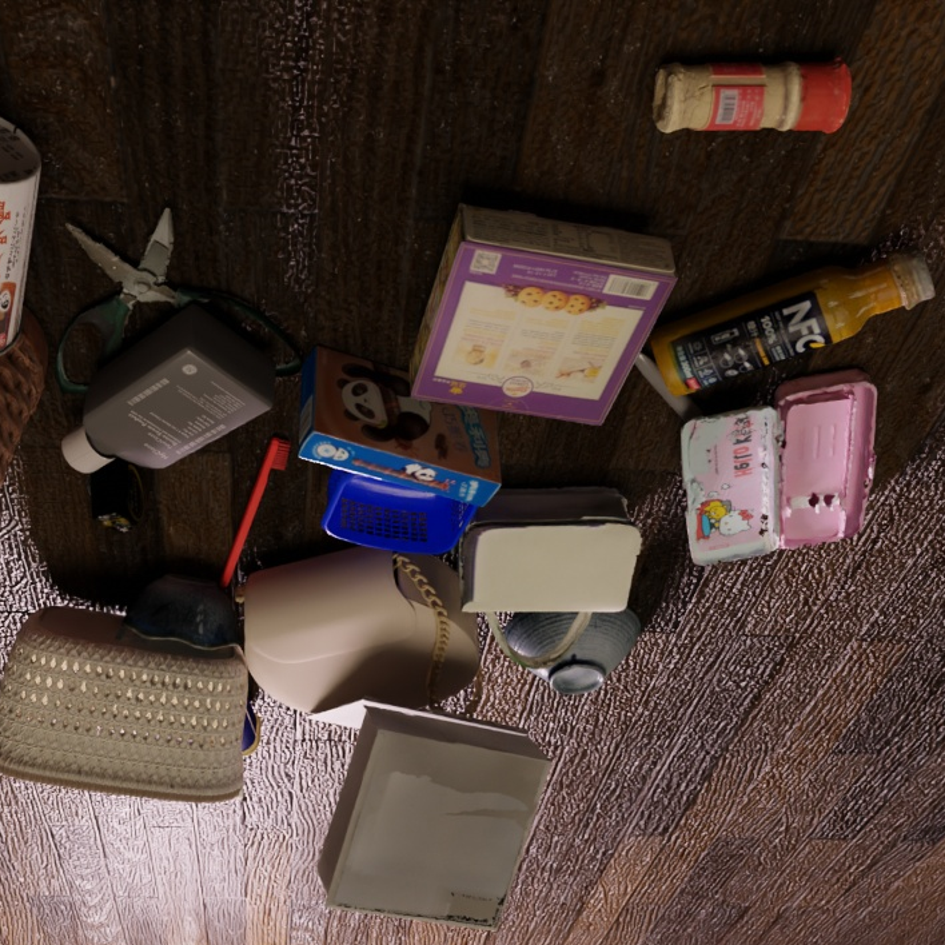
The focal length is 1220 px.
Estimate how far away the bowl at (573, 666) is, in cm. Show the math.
Opposite edges: (503, 633), (641, 628)
Real size ≈ 13.5 cm
Size in the image = √((641 - 503)² + (633 - 628)²) = 138 px
Distance = focal length · real size / size in the image = 1220 · 13.5 / 138 = 119.3 cm
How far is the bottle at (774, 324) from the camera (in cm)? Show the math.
Opposite edges: (656, 365), (930, 271)
Real size ≈ 20.2 cm
Size in the image = √((930 - 656)² + (365 - 271)²) = 290 px
Distance = focal length · real size / size in the image = 1220 · 20.2 / 290 = 85.0 cm
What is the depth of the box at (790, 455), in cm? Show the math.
Opposite edges: (681, 465), (875, 465)
Real size ≈ 15.9 cm
Size in the image = 875 - 681 = 194 px
Distance = focal length · real size / size in the image = 1220 · 15.9 / 194 = 100.0 cm
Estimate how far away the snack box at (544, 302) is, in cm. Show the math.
Opposite edges: (429, 297), (649, 336)
Real size ≈ 15.0 cm
Size in the image = √((649 - 429)² + (336 - 297)²) = 223 px
Distance = focal length · real size / size in the image = 1220 · 15.0 / 223 = 82.1 cm
